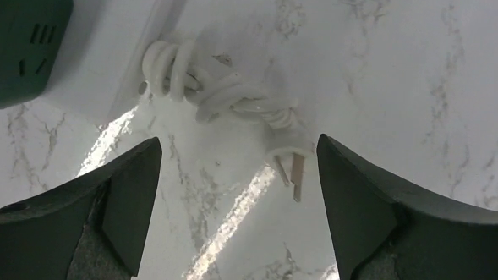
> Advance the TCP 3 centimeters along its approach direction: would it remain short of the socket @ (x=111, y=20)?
Yep.
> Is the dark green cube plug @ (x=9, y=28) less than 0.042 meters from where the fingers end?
Nope.
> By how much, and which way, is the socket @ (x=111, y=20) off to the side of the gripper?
6.0 centimeters left.
